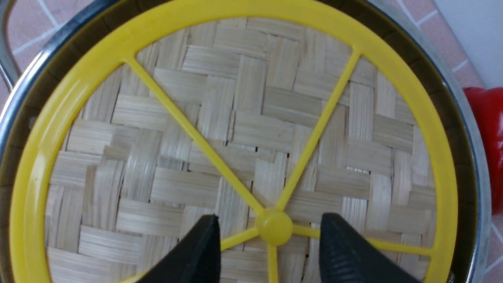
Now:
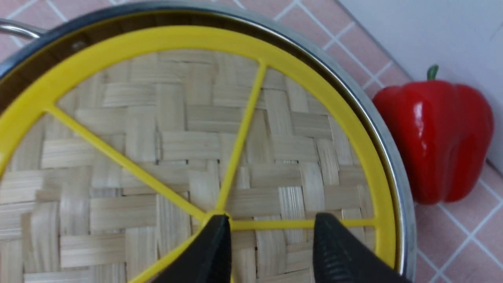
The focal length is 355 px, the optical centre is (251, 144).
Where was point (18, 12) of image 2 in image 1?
out of view
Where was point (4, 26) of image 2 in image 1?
out of view
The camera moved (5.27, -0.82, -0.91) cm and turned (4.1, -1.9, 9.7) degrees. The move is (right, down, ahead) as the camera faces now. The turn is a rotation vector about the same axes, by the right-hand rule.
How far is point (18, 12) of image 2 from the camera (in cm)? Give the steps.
Match in image 1: out of view, so can't triangulate
Estimated depth: about 26.5 cm
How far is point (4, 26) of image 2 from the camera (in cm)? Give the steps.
Match in image 1: out of view, so can't triangulate
Estimated depth: about 25.6 cm
